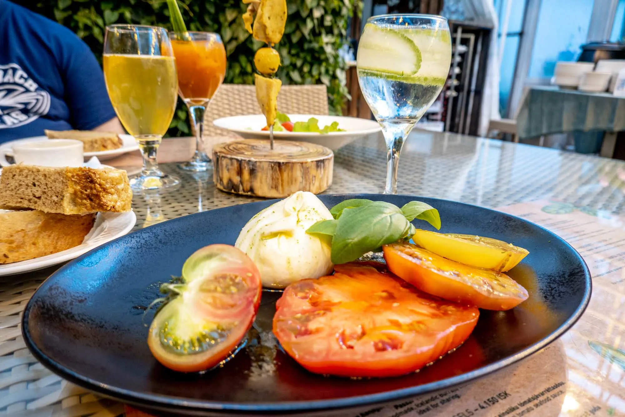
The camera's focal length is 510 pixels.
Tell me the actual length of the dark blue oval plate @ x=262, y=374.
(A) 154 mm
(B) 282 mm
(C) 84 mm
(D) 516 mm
(B) 282 mm

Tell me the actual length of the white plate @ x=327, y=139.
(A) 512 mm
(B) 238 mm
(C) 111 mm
(B) 238 mm

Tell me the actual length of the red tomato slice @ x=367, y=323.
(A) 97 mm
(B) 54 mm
(A) 97 mm

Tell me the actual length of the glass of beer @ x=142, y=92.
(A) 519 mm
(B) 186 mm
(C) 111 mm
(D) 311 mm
(B) 186 mm

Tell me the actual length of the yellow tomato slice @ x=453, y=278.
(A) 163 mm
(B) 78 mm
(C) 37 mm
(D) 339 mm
(B) 78 mm

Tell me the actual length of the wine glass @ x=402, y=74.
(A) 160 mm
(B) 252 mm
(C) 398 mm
(A) 160 mm

